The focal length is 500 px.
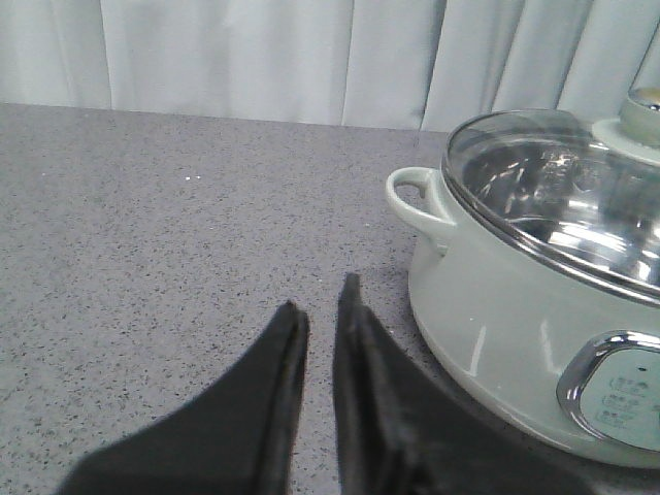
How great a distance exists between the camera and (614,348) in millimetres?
246

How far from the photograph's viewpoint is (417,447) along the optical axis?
0.214 feet

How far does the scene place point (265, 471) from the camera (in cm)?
6.7

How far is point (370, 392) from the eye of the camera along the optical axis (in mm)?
87

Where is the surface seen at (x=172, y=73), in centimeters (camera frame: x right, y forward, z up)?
(-21.2, 68.2, 20.3)

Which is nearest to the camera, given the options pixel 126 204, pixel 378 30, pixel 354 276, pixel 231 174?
pixel 354 276

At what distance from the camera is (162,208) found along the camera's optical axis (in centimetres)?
51.0

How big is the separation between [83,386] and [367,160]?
1.371 ft

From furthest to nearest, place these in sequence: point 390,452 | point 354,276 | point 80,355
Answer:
point 354,276, point 80,355, point 390,452

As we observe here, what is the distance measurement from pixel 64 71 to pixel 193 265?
0.41m

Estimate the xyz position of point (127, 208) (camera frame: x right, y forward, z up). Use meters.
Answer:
(-0.202, 0.505, 0.016)

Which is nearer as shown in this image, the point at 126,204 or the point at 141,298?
the point at 141,298

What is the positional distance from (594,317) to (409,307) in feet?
0.59

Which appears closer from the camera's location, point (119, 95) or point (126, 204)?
point (126, 204)

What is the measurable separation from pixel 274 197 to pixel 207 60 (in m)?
0.25

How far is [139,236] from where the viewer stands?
1.535 feet

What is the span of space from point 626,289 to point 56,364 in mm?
344

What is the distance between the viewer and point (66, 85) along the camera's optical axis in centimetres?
68.6

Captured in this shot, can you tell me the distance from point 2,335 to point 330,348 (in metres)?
0.23

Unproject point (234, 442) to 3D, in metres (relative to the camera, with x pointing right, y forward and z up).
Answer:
(-0.012, 0.062, -0.027)

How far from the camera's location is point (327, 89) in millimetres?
700

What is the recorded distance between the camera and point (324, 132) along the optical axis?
0.70 meters

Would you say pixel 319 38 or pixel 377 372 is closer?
pixel 377 372
